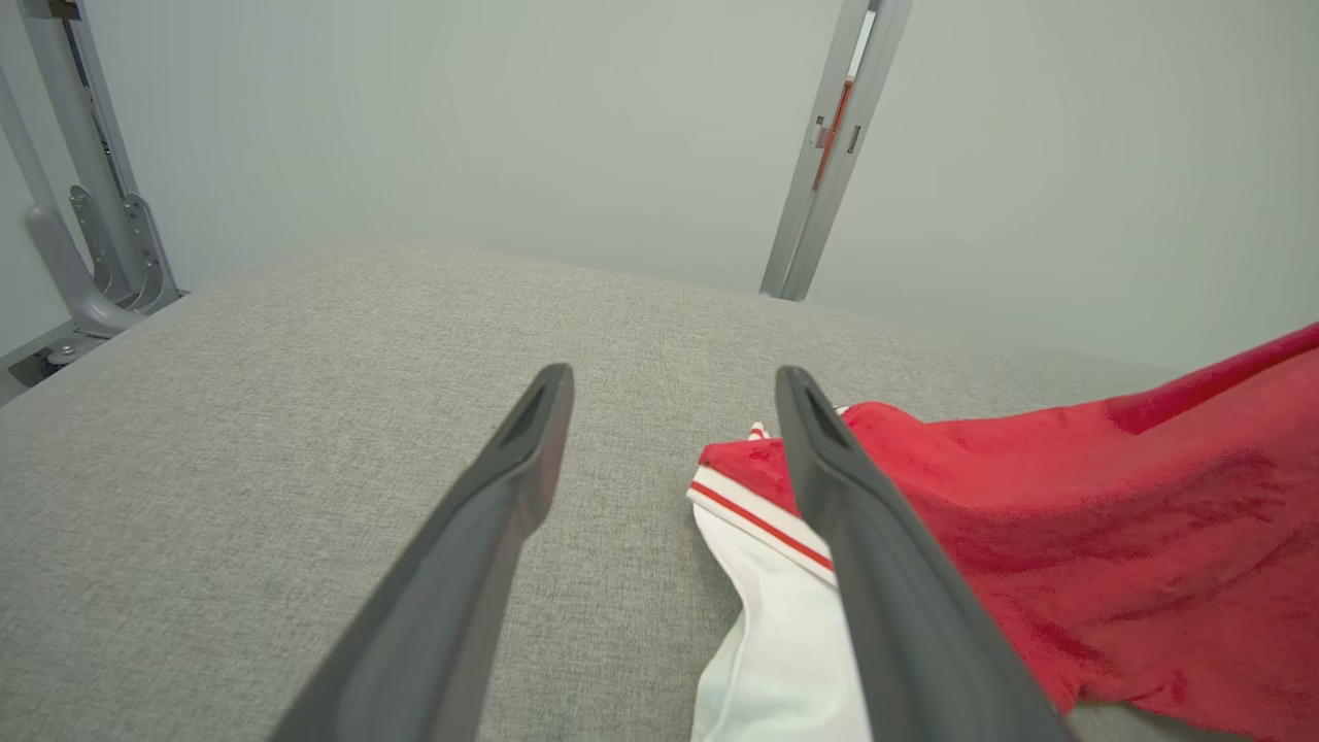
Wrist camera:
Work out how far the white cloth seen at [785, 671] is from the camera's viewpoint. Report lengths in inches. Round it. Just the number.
7

